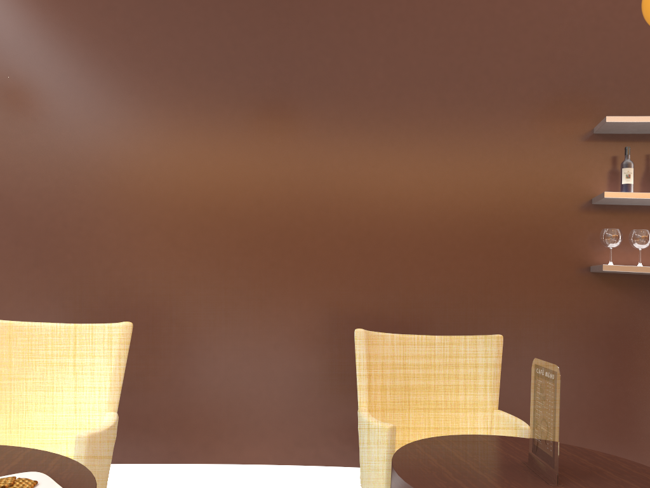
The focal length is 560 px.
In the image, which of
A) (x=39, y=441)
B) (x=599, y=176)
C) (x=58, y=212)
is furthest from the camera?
(x=599, y=176)

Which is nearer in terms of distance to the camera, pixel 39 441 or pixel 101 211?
pixel 39 441

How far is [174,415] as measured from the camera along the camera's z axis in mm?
3344

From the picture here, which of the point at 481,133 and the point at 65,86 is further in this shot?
the point at 481,133

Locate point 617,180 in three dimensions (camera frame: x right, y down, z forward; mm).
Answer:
(1810, -390, 3479)

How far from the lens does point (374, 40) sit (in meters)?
3.64

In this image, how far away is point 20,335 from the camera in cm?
230

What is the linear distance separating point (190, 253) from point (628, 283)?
8.76ft

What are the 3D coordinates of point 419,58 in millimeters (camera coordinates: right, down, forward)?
(610, -1201, 3640)

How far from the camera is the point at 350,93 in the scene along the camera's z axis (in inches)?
142

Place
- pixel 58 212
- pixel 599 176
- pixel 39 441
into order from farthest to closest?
pixel 599 176 > pixel 58 212 > pixel 39 441

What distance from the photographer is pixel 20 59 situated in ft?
10.7

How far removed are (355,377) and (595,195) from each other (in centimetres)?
187

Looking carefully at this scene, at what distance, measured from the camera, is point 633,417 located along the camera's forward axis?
3357mm

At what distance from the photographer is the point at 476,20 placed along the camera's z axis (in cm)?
366

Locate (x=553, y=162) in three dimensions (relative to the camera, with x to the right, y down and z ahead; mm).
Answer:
(1438, -510, 3547)

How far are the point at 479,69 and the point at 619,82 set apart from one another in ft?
2.82

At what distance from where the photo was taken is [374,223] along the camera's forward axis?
3558 mm

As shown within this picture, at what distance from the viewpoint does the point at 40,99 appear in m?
3.29

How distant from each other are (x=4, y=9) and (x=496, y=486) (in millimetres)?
3536

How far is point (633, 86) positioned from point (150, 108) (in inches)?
118

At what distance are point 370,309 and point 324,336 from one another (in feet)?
1.09

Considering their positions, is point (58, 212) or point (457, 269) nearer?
point (58, 212)
